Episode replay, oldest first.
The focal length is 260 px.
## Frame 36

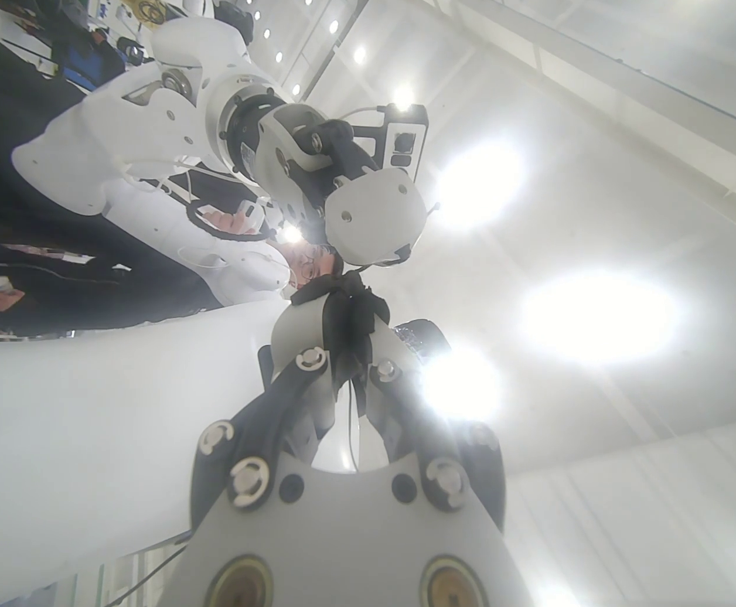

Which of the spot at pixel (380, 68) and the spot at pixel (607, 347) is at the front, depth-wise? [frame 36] The spot at pixel (607, 347).
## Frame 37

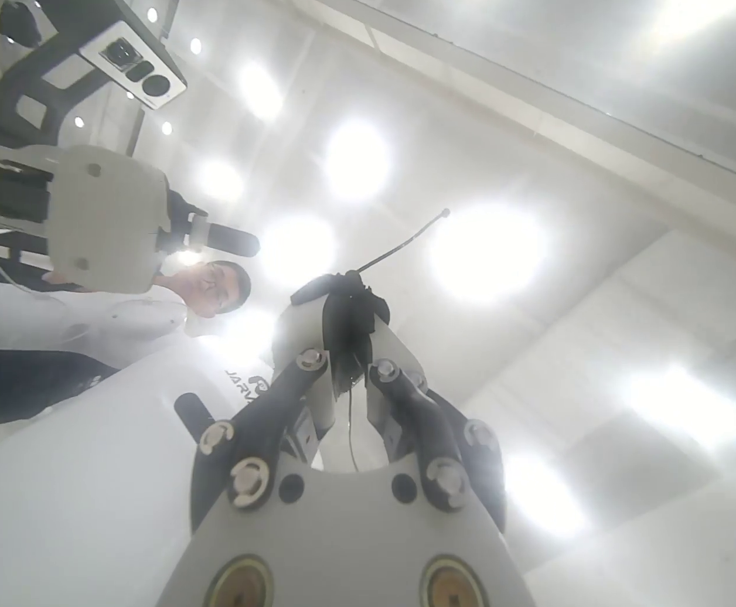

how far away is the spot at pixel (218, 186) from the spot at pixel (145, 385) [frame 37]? 6.50 meters.
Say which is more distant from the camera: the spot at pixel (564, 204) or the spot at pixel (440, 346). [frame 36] The spot at pixel (564, 204).
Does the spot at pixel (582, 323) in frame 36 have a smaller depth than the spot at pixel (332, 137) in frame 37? Yes.
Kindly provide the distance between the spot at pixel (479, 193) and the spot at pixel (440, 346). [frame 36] 5.26 meters.
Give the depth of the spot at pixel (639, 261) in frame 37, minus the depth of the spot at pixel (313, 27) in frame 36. -1.54 meters.
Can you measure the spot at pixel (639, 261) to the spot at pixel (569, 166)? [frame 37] 1.81 meters.
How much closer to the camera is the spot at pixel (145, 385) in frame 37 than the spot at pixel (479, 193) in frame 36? 4.69 meters.
